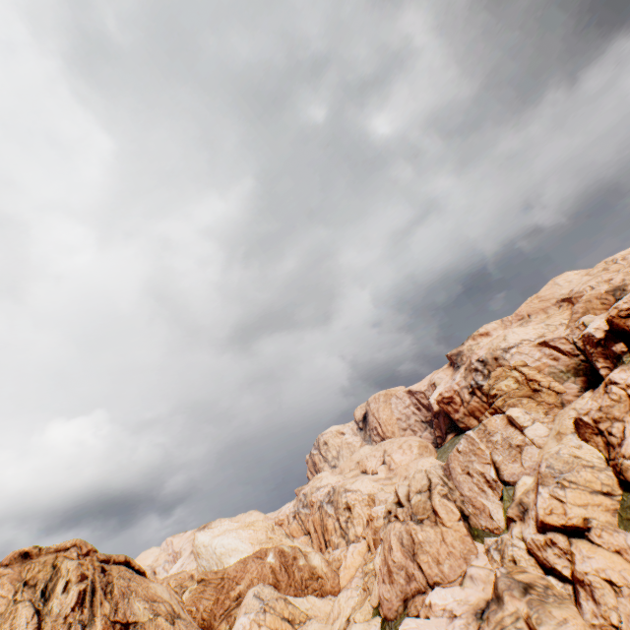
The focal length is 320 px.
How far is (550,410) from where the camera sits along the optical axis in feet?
108

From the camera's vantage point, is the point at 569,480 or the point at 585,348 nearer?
the point at 569,480

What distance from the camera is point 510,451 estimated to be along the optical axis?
1254 inches

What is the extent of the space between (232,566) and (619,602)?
50.2m

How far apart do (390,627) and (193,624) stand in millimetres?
27722

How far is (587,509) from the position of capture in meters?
22.1

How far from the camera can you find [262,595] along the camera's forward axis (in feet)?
142

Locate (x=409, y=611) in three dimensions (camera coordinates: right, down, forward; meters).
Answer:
(8.58, 26.79, 28.44)

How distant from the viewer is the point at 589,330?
29734 mm

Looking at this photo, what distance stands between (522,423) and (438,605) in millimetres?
17725

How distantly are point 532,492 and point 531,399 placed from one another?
11.3 meters

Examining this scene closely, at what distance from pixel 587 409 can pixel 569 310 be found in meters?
66.7

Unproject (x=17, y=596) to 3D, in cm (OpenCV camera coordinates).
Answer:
(-2916, 2752, 3084)

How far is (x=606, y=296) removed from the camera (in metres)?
31.8

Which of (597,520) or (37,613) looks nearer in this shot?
(597,520)

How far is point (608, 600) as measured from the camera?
60.3 feet

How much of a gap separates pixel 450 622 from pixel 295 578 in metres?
34.1

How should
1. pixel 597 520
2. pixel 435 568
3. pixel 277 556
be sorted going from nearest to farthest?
1. pixel 597 520
2. pixel 435 568
3. pixel 277 556

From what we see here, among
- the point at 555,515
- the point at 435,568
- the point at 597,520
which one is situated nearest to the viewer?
the point at 597,520

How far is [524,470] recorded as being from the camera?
3002 cm

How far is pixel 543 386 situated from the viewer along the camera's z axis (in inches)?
1346

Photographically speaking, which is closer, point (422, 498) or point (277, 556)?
point (422, 498)

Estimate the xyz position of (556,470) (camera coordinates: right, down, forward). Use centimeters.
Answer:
(1893, 1214, 2467)
